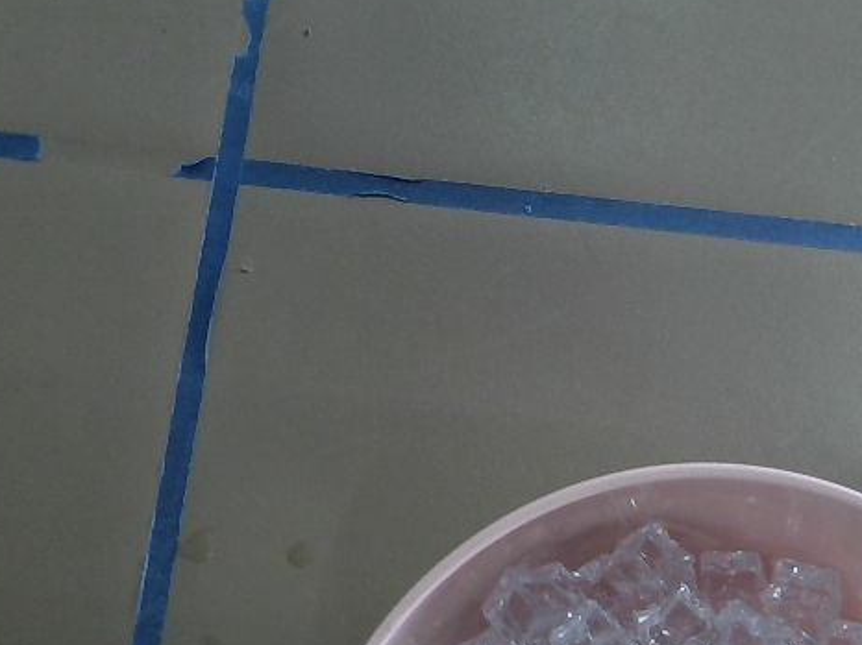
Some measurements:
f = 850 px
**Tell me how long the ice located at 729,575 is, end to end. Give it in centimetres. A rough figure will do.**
~2 cm.

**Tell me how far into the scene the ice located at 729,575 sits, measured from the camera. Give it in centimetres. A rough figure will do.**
~27 cm.

